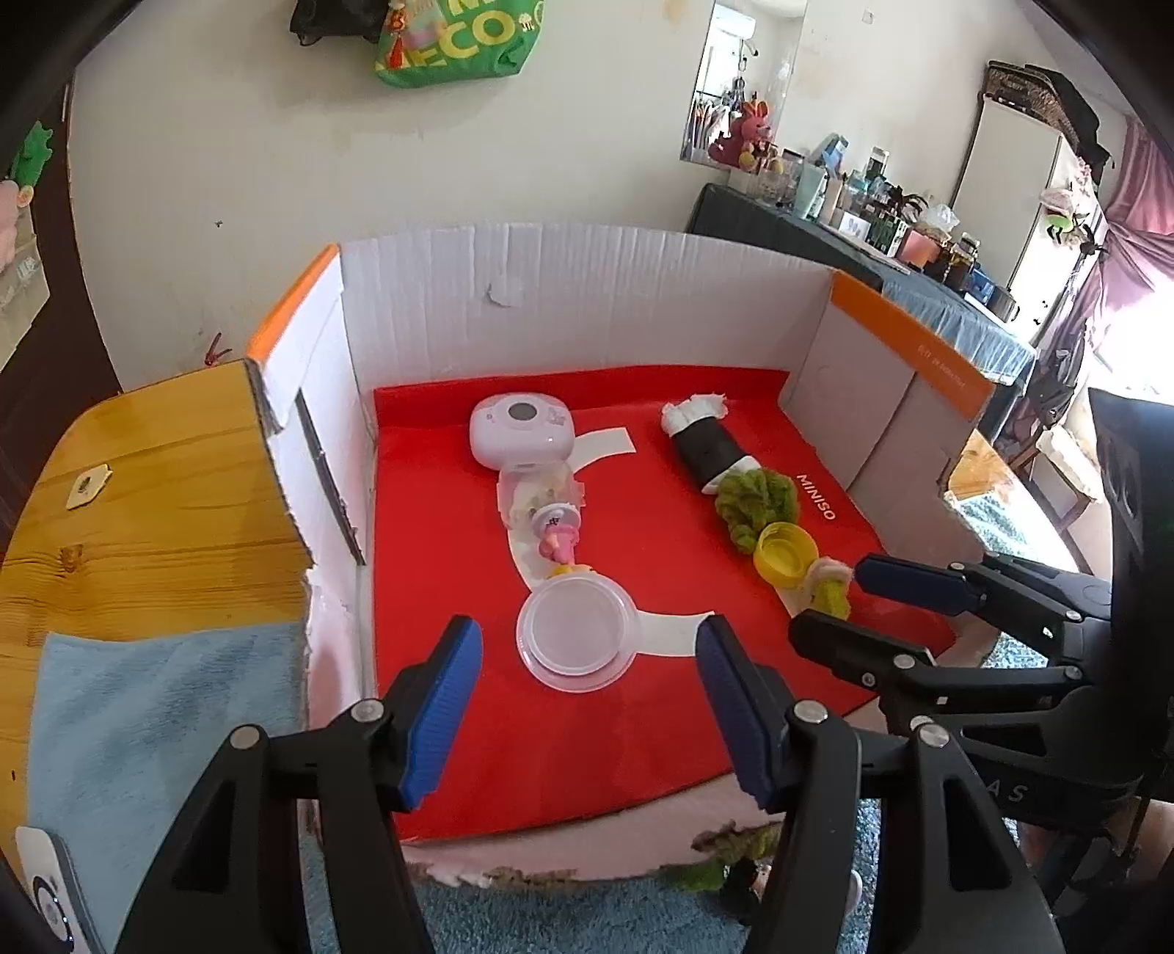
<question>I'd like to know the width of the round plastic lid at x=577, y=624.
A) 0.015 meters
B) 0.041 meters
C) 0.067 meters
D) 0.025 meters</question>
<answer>B</answer>
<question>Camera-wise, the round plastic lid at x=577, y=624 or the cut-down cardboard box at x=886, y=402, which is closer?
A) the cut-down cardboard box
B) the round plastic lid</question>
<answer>B</answer>
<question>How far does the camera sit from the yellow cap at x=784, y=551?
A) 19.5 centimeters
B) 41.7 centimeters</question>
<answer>A</answer>
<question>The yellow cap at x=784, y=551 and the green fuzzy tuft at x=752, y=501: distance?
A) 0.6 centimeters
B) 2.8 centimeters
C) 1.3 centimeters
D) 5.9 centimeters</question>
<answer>B</answer>
